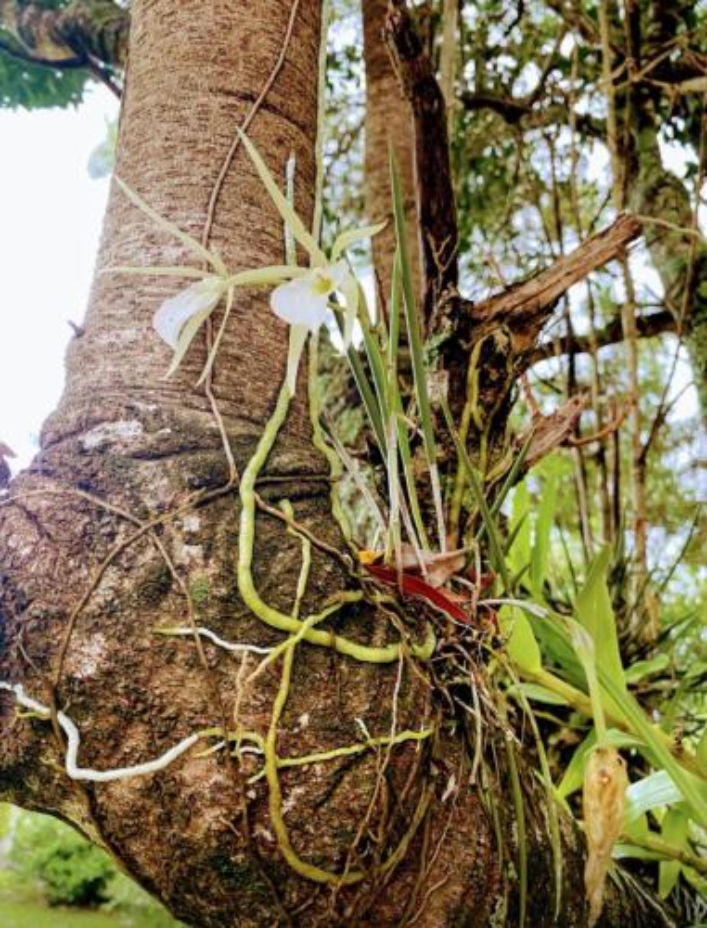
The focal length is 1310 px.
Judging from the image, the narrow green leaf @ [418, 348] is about 19 centimetres long.
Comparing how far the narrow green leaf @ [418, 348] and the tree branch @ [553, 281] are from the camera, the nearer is the narrow green leaf.
